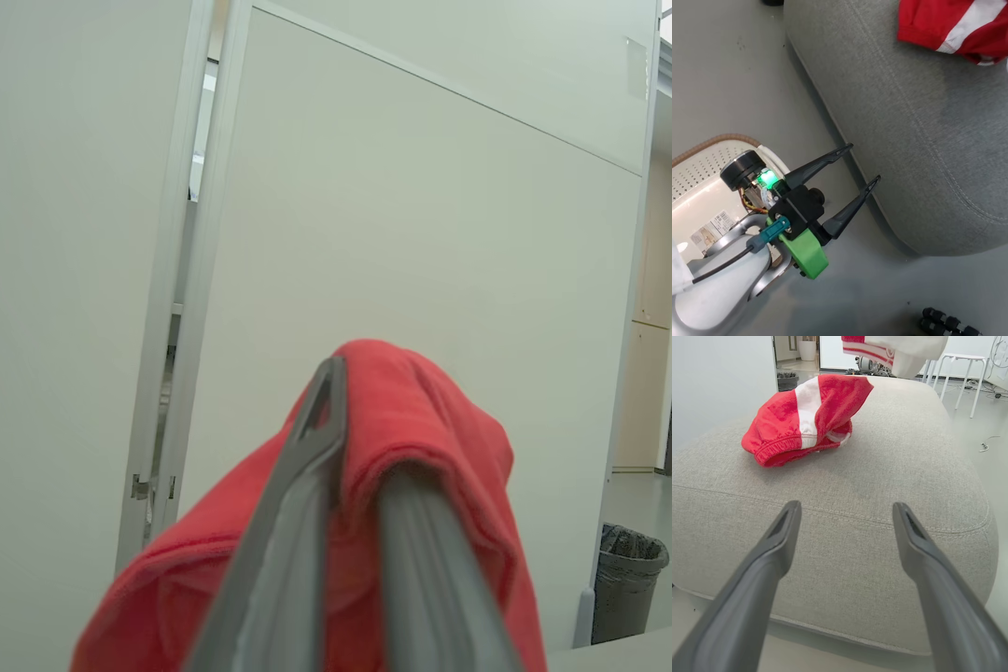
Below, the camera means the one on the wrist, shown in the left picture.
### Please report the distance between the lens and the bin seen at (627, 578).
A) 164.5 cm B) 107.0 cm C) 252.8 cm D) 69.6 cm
B

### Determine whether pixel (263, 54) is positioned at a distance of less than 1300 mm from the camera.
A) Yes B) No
A

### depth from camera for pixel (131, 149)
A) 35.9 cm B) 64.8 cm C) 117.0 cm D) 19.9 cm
B

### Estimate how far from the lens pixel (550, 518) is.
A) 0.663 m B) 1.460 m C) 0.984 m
C

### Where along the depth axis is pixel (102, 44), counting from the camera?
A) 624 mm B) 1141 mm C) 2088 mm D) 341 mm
A

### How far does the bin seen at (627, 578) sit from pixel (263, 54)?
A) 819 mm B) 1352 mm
B

